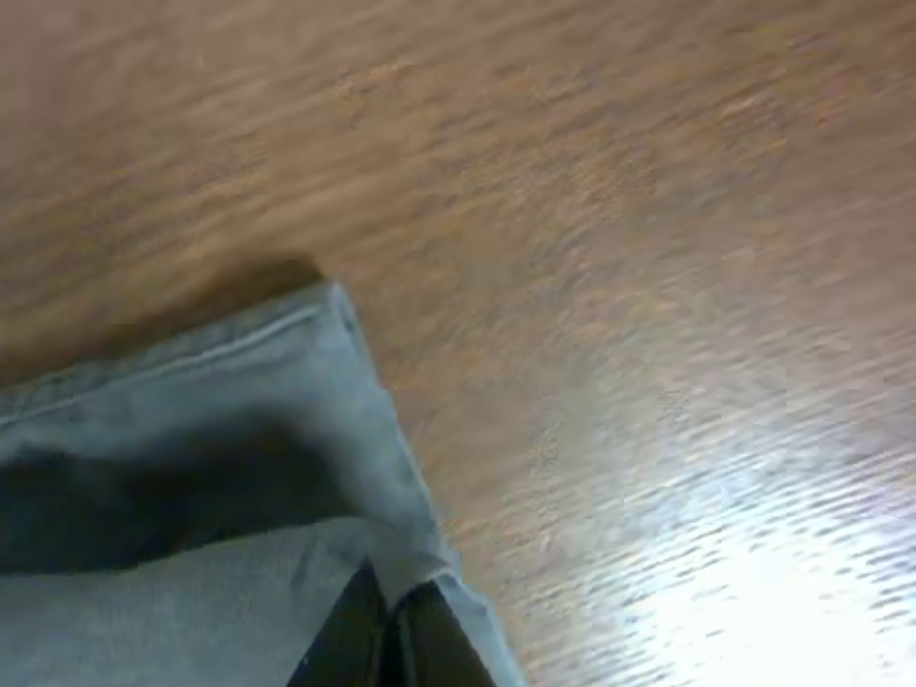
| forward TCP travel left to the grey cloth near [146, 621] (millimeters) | 36 |
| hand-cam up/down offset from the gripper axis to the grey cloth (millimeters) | down by 41 |
